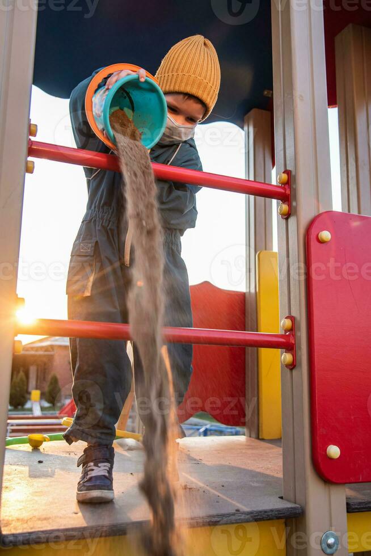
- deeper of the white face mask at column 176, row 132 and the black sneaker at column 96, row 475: The white face mask
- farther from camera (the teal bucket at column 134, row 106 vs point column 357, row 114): Point column 357, row 114
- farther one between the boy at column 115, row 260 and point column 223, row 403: Point column 223, row 403
